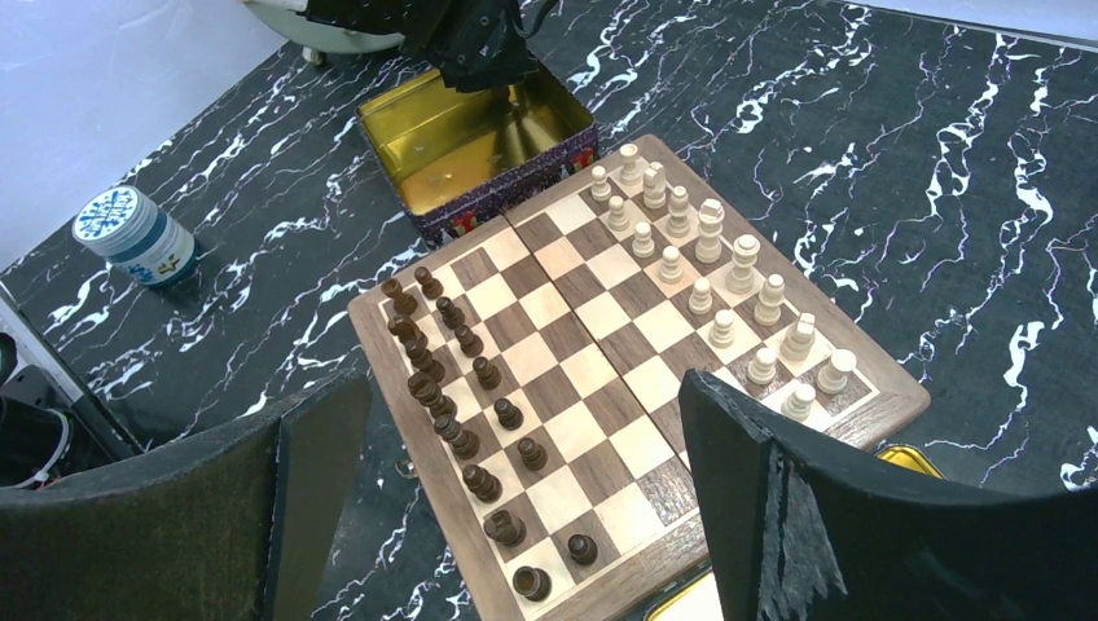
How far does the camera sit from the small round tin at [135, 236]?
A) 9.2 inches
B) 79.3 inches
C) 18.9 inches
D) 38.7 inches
C) 18.9 inches

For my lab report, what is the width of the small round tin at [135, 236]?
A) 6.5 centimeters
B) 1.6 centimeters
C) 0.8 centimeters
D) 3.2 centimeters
A) 6.5 centimeters

